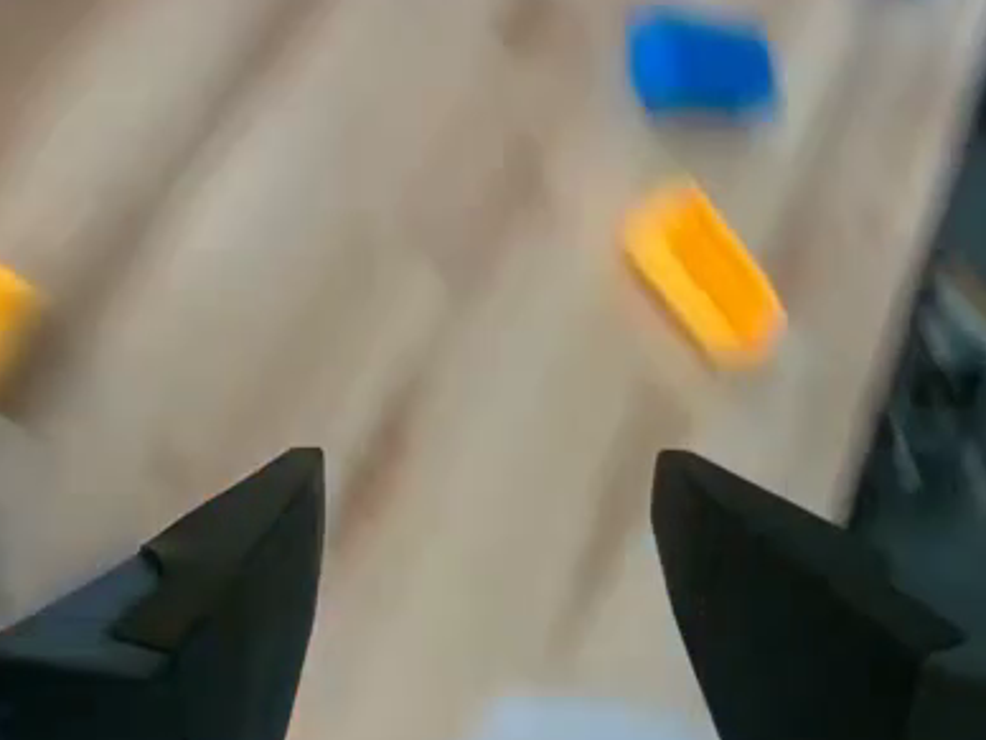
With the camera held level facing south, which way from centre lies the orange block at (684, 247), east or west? West
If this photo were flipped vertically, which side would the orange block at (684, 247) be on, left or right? Right
